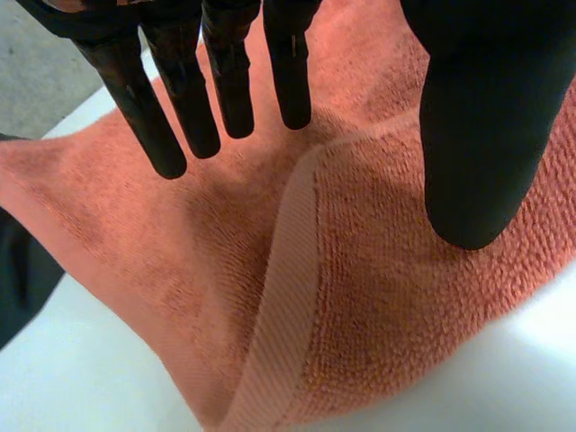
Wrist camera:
How much extra depth does pixel (x=50, y=40) have over pixel (x=90, y=406)? Answer: Something like 31.7 cm.
Estimate, in the real 3D scene, the distance from pixel (x=50, y=129) to pixel (x=13, y=121). Answer: Close to 4.4 cm.
What's the distance between pixel (x=32, y=253) and pixel (x=90, y=406)? Answer: The distance is about 12.3 cm.
Estimate the camera's range to pixel (x=32, y=253). Answer: Approximately 24.1 cm.
For pixel (x=94, y=361) and pixel (x=50, y=129), which is farther from the camera? Answer: Pixel (x=50, y=129) is more distant.
Between pixel (x=120, y=335) and pixel (x=50, y=40), how far is it? Answer: Roughly 49.8 cm in a straight line.
Determine whether pixel (x=13, y=121) is positioned farther from the camera than pixel (x=120, y=335). Answer: yes
